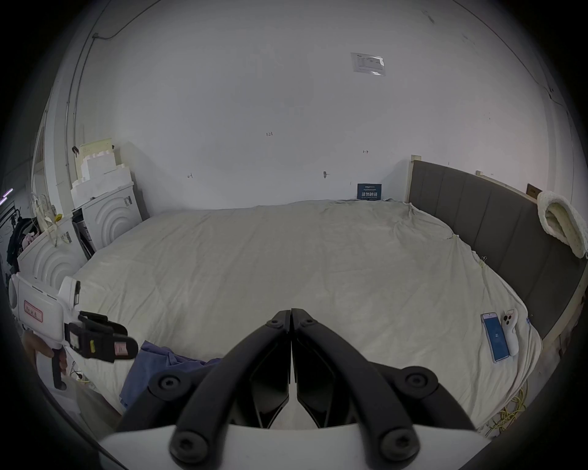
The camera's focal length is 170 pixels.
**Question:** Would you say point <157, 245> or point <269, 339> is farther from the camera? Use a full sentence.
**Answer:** Looking at point <157, 245> and point <269, 339>, the one further back is point <157, 245>.

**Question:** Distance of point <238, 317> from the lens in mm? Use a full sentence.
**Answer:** In camera coordinates, point <238, 317> has a depth of 375mm.

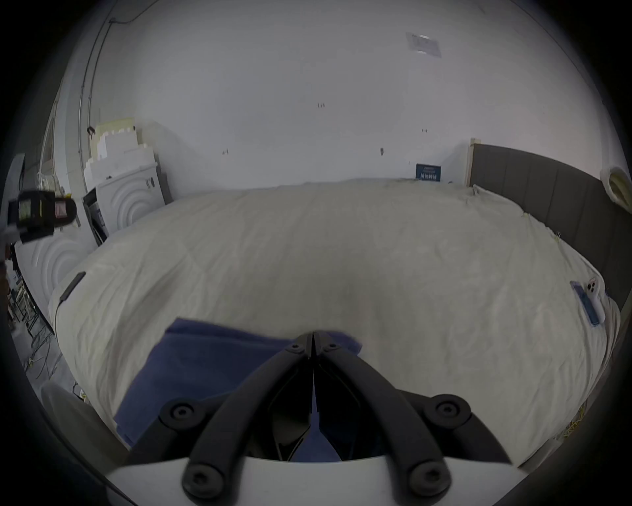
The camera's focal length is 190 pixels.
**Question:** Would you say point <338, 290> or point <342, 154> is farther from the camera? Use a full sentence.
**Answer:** Looking at point <338, 290> and point <342, 154>, the one further back is point <342, 154>.

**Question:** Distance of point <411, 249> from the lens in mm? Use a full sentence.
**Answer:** In camera coordinates, point <411, 249> has a depth of 344mm.

